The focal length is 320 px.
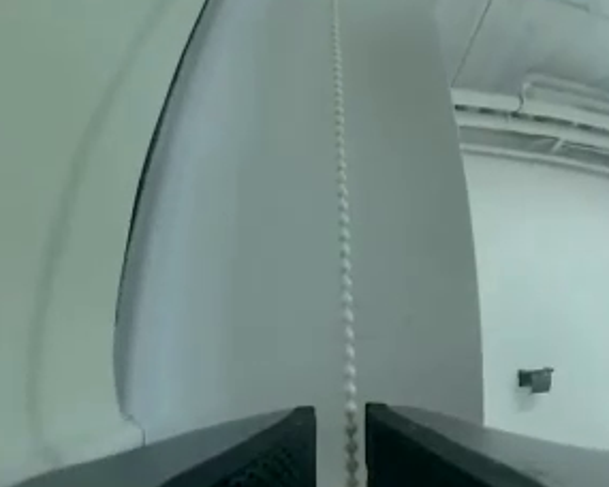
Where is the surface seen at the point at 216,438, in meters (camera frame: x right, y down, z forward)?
(-0.024, 0.052, 0.077)

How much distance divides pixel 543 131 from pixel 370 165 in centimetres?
205.3

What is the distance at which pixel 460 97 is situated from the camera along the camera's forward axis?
1523mm

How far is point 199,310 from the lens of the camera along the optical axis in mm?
191

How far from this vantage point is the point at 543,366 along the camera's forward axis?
4.807ft

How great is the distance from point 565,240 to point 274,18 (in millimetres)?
2223

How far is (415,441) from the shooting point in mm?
72

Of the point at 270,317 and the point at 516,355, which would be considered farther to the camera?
the point at 516,355

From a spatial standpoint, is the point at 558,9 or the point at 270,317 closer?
the point at 270,317

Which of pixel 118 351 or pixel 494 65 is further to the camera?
pixel 494 65

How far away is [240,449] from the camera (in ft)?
0.235

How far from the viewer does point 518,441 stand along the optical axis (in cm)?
5.9

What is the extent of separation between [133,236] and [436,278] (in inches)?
7.90

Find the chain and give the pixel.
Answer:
(345, 225)

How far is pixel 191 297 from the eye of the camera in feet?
0.636

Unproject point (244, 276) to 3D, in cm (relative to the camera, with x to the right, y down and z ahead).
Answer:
(-3.7, 2.0, 19.5)

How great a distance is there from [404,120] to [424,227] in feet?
0.280

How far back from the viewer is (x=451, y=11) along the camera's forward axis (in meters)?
1.382
